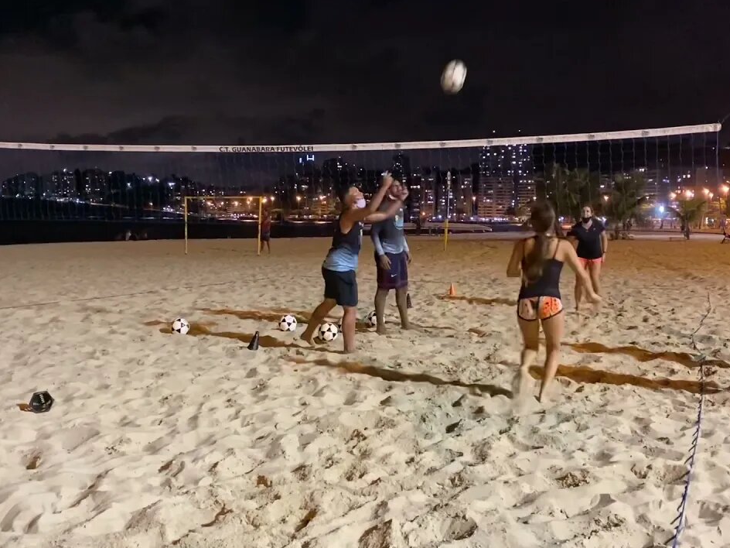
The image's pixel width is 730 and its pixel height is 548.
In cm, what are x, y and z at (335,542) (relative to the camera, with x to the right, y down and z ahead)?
(-11, 104, 240)

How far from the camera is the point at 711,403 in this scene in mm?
3986

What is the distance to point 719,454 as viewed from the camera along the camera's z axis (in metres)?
3.16

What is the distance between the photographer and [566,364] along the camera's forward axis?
16.4 feet

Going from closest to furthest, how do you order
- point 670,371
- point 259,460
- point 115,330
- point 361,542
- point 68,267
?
point 361,542 < point 259,460 < point 670,371 < point 115,330 < point 68,267

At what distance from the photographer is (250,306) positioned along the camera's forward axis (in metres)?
8.00

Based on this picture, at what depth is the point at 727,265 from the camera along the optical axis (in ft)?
45.1

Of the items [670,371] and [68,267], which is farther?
[68,267]

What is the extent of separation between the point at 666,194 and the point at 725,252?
60588 millimetres

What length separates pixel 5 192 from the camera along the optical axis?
54229mm

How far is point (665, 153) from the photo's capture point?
70.5 m

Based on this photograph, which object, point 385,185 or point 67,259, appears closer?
point 385,185

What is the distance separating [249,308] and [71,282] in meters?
4.35

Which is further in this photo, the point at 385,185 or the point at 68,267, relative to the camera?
the point at 68,267

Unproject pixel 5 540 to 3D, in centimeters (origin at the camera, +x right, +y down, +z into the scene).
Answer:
(-140, 104, 244)

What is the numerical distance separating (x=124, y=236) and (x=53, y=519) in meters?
33.3

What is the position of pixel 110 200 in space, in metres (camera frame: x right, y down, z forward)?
(-32.05, -9.29, 78.68)

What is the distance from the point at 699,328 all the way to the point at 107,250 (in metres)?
19.1

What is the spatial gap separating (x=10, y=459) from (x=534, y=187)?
133ft

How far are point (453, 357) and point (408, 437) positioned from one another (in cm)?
185

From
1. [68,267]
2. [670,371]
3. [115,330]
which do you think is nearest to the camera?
[670,371]

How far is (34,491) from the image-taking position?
9.31 ft

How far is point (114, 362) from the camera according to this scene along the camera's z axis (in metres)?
5.11
